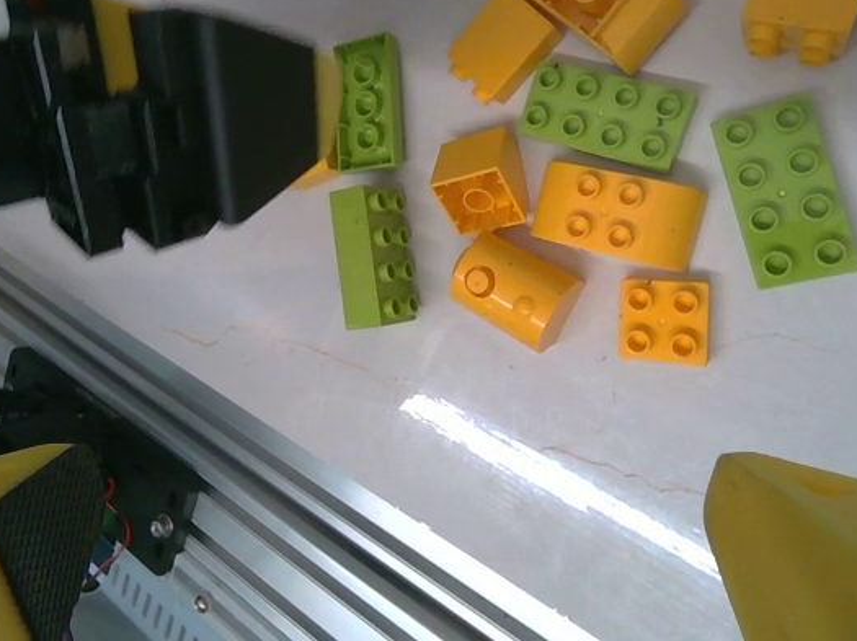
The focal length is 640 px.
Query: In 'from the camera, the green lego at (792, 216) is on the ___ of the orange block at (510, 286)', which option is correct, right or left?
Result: Right.
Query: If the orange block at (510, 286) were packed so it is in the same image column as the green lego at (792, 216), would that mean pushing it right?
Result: Yes.
